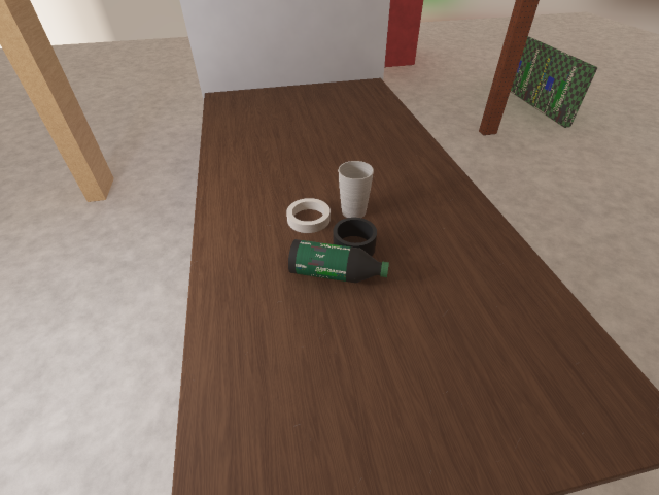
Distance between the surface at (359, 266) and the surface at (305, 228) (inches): 7.9
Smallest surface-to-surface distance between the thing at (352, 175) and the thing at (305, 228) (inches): 1.2
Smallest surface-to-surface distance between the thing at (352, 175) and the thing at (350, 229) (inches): 1.9
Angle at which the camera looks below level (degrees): 43
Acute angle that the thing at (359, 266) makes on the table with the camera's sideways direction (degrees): 12
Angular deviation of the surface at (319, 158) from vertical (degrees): 90
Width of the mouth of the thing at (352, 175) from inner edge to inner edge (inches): 2.9
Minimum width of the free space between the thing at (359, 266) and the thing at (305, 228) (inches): 3.1
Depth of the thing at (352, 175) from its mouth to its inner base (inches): 4.4
